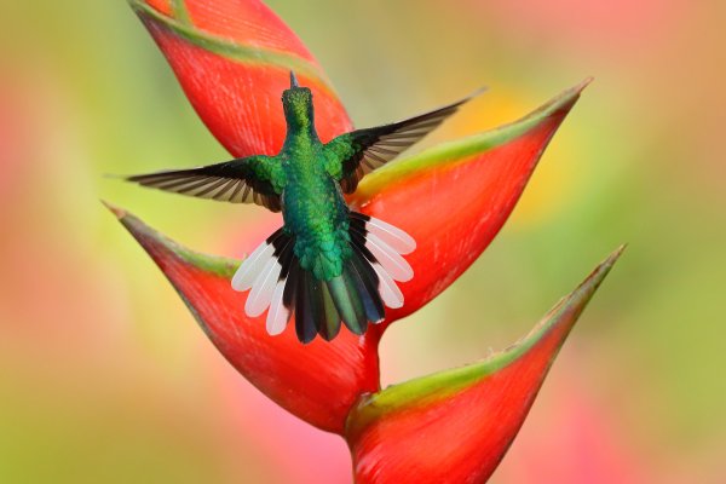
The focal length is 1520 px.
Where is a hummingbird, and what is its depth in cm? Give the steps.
Location: (315, 220)
Edges: (291, 73), (334, 336)
Size in the image = √((334 - 291)² + (336 - 73)²) = 266 px
Actual size ≈ 9.3 cm
Depth = focal length · actual size / size in the image = 1520 · 9.3 / 266 = 53.1 cm
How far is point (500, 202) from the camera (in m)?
0.51
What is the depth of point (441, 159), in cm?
50.0
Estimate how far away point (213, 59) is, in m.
0.50
